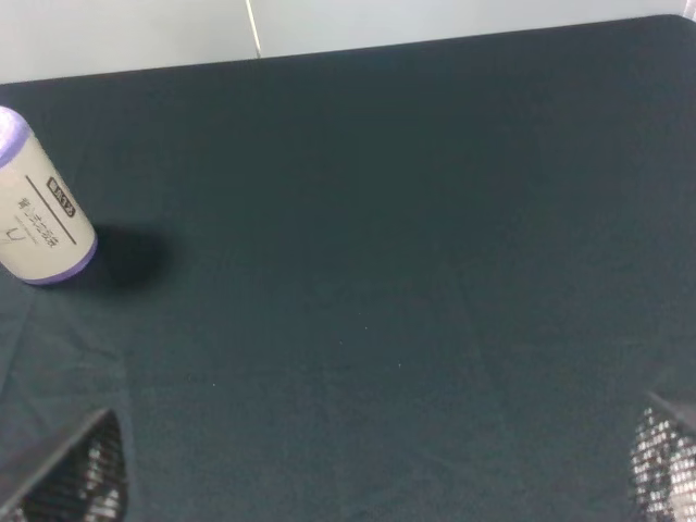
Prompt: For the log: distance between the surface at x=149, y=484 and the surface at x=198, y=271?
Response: 15.8 cm or so.

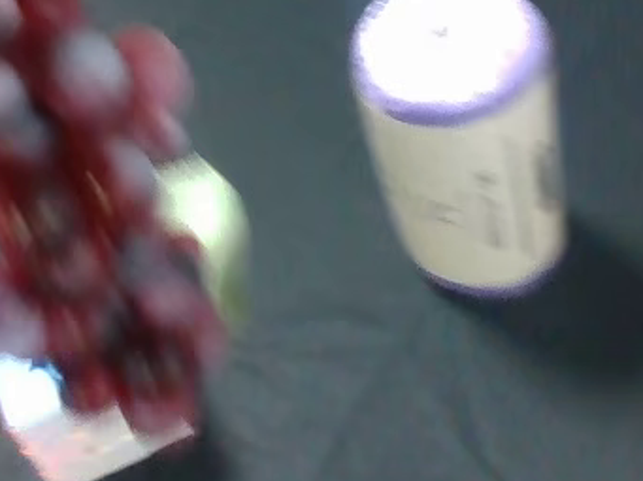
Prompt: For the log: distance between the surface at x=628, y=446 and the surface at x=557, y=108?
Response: 16.3 cm or so.

